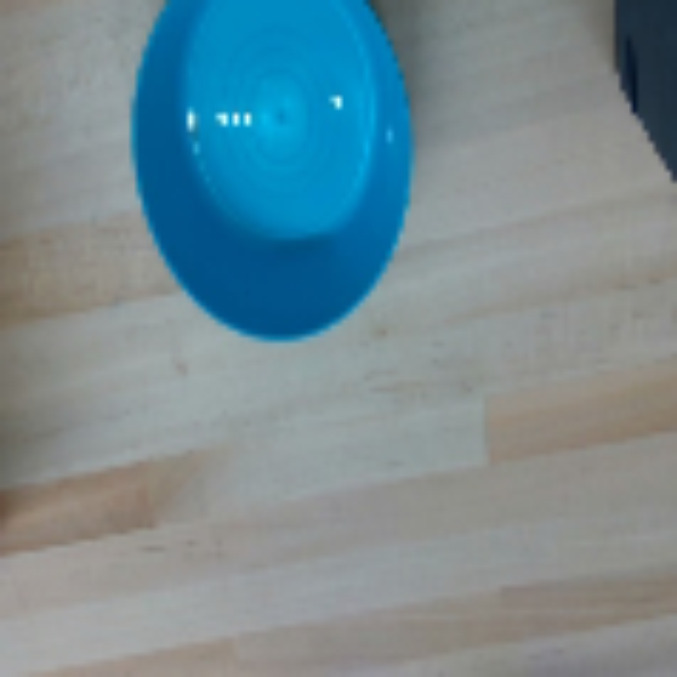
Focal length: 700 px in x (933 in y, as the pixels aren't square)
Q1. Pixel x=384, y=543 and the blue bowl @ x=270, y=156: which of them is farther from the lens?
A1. pixel x=384, y=543

